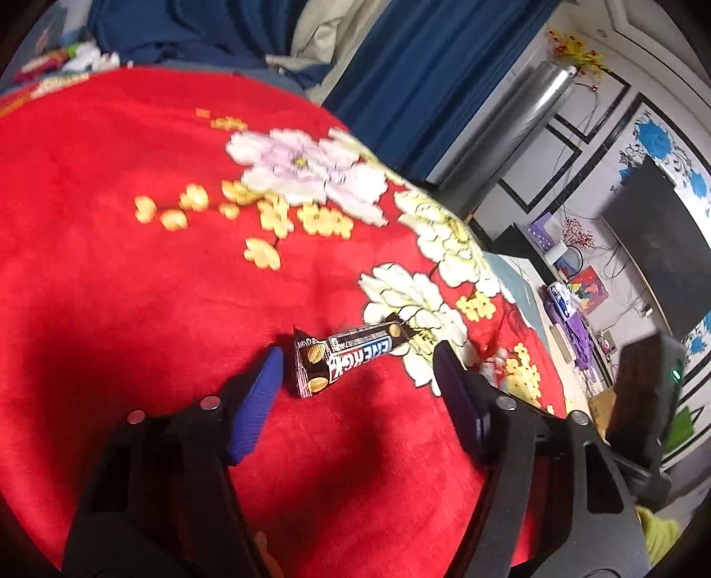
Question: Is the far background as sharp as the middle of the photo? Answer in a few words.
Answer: No, it's softer and blurrier.

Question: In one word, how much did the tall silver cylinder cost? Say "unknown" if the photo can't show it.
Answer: Unknown

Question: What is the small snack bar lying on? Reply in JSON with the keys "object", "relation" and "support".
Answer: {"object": "snack bar", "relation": "on", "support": "red floral blanket"}

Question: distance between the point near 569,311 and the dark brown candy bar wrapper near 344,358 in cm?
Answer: 115.0

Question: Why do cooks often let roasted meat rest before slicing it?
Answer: Resting helps the meat keep more of its juices when it is cut.

